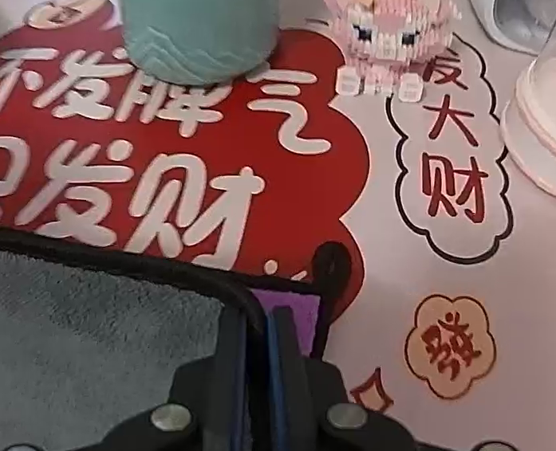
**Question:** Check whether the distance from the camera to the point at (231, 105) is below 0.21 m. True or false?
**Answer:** false

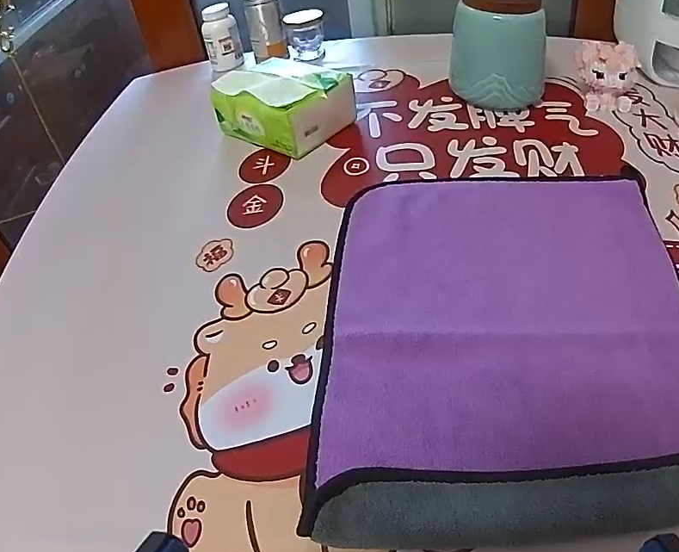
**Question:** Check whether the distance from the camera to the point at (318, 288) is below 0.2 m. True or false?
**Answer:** false

